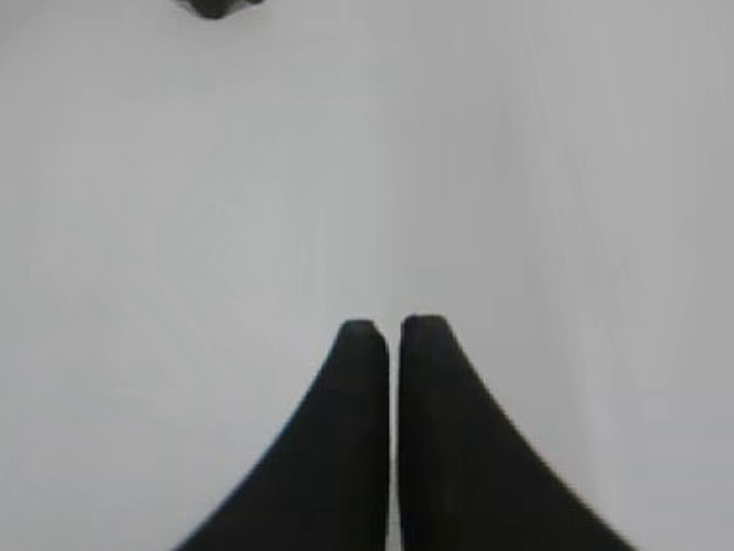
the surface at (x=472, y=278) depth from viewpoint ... 394 mm.
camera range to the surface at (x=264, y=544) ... 75 mm.
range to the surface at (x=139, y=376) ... 390 mm.
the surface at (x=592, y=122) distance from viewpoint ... 428 mm.
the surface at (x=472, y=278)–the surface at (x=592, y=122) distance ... 99 mm.
